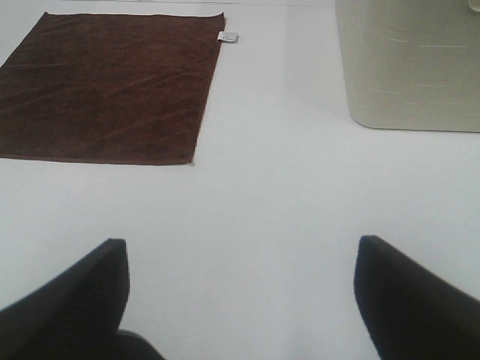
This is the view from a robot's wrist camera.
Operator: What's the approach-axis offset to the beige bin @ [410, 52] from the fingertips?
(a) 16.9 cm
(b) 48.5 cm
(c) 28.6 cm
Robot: (c)
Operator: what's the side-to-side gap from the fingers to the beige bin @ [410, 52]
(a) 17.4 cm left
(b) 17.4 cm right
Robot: (b)
